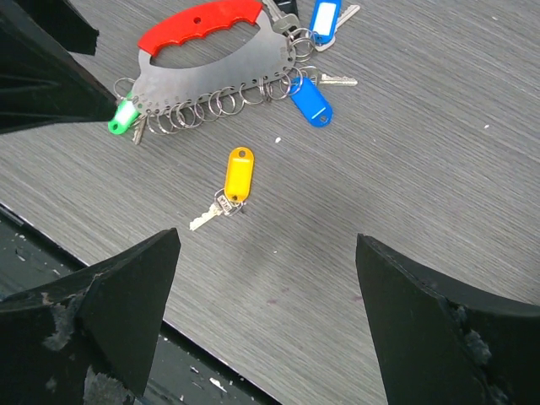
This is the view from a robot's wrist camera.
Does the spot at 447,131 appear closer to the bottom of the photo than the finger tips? no
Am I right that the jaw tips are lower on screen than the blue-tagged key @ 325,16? yes
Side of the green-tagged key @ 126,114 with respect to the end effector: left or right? left
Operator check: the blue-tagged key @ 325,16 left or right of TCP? right
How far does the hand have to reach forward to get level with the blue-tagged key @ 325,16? around 22.3 centimeters
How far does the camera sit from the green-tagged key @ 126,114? around 29.7 centimeters
